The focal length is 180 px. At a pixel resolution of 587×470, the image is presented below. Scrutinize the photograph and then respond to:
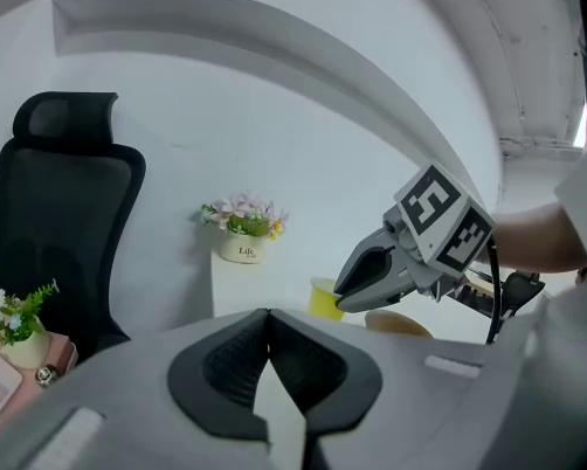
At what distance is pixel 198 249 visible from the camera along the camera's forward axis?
0.502m

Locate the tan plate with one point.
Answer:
(398, 325)

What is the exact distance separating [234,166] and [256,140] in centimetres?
10.9

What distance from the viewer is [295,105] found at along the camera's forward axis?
0.514 meters

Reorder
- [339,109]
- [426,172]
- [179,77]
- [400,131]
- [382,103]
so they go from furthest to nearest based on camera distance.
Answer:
[400,131] > [382,103] > [339,109] > [179,77] > [426,172]

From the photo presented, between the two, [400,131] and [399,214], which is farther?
[400,131]

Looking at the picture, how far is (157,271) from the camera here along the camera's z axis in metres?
0.457

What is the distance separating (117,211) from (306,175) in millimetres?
578

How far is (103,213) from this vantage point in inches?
10.55

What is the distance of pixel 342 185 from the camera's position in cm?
68.4

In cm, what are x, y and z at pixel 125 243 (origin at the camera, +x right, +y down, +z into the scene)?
(-50.2, 3.4, 39.2)

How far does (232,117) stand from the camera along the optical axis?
441 mm

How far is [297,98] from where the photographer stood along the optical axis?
510mm

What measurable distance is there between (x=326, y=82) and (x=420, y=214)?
0.675m

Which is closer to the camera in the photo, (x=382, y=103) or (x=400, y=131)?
(x=382, y=103)

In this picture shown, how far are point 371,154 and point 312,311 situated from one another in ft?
2.395

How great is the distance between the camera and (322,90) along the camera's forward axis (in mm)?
539

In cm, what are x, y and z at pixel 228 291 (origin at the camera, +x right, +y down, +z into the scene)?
(-12.2, 11.1, 31.6)
